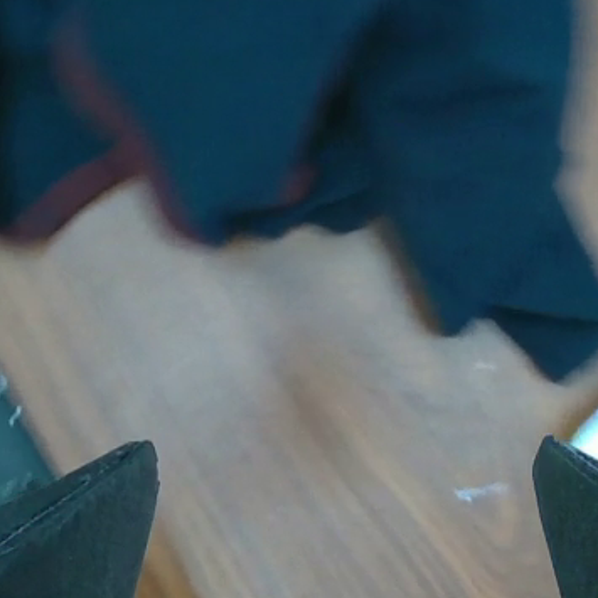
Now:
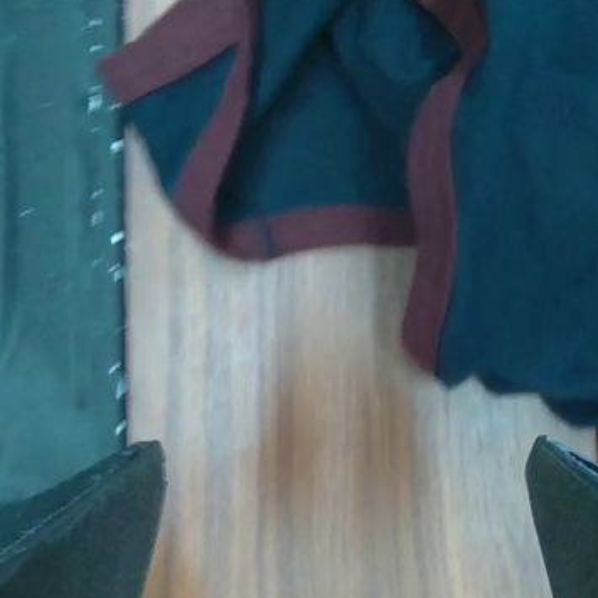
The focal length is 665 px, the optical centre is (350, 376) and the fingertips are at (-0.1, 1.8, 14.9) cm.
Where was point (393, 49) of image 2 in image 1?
[27, 25]
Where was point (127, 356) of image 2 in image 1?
out of view
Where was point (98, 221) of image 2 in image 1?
out of view
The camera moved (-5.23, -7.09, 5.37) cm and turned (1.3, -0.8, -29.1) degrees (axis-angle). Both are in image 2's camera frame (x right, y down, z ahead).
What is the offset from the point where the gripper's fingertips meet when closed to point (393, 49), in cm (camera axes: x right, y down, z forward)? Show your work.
In image 1: (27, 25)
Lens distortion: small
Without the rotation = (27, 25) rotated by (-1.3, 0.8, 29.1) degrees = (246, -63)
Parallax in x = 246 − 393 = -147 px
Pixels from centre = 246 − 350 = -104 px
Depth = (focal length × move right − pixels from centre × move ahead) / parallax = (665 × (-5.23) − (-104) × 5.37) / (-147) = (-3477.95 − (-558.48)) / (-147) = -2919.47 / (-147) = 19.9 cm
Right of the camera = (x − centre x) × depth / focal length = (393 − 350) × 19.9 / 665 = 1.3 cm
Down from the camera = (y − centre y) × depth / focal length = (49 − 376) × 19.9 / 665 = -9.8 cm
Offset = (right, down, depth) − fingertips = (1.3, -9.8, 19.9) − (-0.1, 1.8, 14.9) = (1.4, -11.6, 5.0) cm
Would closing now pinch that exact spot? no
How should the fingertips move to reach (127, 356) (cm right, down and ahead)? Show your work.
In image 1: out of view, so can't triangulate
Depth by eye ≈ 25.4 cm
Right of the camera = (x − centre x) × depth / focal length = (127 − 350) × 25.4 / 665 = -8.5 cm
Down from the camera = (y − centre y) × depth / focal length = (356 − 376) × 25.4 / 665 = -0.8 cm
Offset = (right, down, depth) − fingertips = (-8.5, -0.8, 25.4) − (-0.1, 1.8, 14.9) = (-8.4, -2.6, 10.5) cm
Would closing now pinch that exact spot? no
